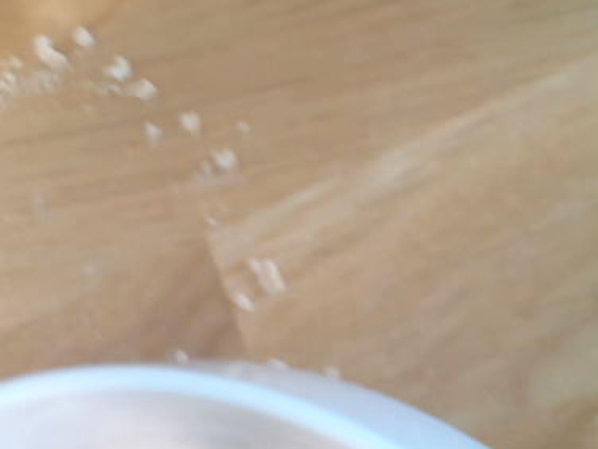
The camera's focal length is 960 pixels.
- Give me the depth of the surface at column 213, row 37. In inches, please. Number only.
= 7
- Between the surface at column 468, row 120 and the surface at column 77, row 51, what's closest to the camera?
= surface at column 468, row 120
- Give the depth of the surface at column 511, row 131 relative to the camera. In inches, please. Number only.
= 7
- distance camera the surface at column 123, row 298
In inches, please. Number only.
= 7
